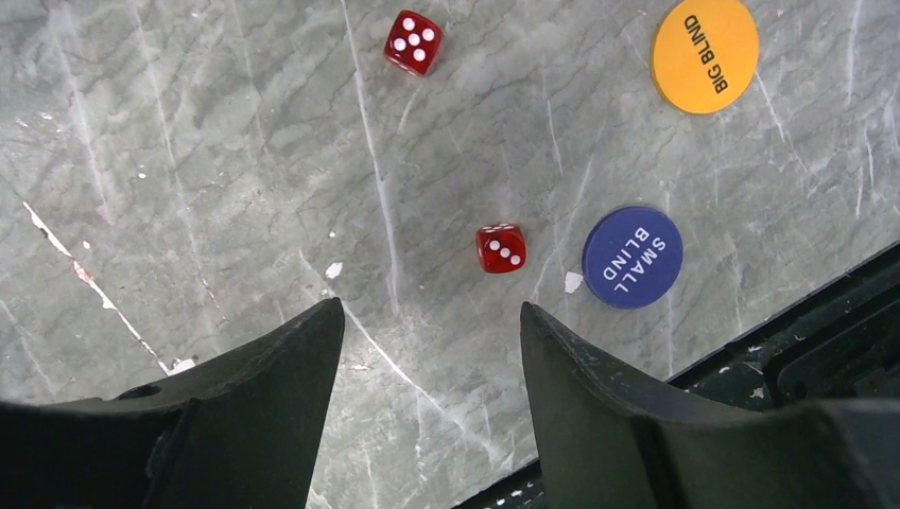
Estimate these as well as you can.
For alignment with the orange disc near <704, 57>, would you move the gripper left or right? Going by the photo, right.
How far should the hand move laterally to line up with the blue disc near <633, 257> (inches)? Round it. My estimate is 4 inches right.
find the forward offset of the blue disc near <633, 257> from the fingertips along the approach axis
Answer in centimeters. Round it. Approximately 5 centimeters.
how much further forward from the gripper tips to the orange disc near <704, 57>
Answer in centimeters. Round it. The orange disc near <704, 57> is 11 centimeters ahead.
